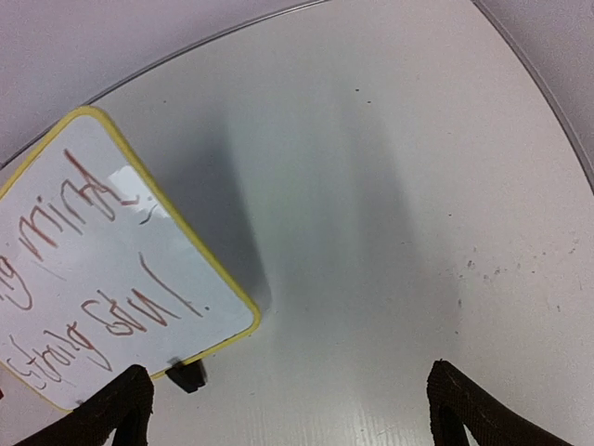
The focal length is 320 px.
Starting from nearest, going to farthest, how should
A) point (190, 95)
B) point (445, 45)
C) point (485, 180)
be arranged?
point (485, 180) → point (445, 45) → point (190, 95)

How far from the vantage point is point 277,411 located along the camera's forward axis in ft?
0.793

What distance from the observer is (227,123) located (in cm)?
35.9

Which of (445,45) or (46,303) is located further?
(445,45)

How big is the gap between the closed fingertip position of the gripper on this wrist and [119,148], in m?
0.160

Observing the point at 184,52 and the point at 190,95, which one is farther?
the point at 184,52

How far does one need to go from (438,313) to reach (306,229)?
0.136 m

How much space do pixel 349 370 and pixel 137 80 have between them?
0.527 metres

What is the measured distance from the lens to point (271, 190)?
311 mm

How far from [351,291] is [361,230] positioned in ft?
0.173

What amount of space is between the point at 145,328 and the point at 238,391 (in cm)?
10.0

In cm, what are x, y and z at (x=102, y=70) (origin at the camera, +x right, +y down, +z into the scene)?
(-36.7, -30.1, 50.1)

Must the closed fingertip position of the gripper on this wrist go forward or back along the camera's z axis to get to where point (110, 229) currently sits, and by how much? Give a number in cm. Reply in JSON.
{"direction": "forward", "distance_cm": 9.0}

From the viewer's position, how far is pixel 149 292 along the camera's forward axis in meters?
0.216

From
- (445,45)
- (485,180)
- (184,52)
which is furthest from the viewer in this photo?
(184,52)

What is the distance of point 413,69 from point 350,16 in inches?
5.27

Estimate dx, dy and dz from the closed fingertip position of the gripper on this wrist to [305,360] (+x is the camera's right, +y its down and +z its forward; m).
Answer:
(0.010, 0.062, 0.156)

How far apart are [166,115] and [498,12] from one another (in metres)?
0.482

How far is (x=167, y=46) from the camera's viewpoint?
49.1 centimetres

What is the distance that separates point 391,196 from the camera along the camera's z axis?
274mm

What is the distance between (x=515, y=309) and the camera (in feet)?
0.692

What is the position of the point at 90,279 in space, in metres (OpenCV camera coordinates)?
(-0.146, 0.040, 0.200)

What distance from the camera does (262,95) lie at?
0.358 m

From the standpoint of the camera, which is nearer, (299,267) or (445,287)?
(445,287)

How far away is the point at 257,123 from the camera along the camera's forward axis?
1.133ft

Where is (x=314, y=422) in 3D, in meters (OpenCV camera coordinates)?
(0.020, 0.164, 0.230)

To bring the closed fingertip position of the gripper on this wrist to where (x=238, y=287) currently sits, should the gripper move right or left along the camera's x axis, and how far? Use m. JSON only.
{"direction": "left", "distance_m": 0.040}
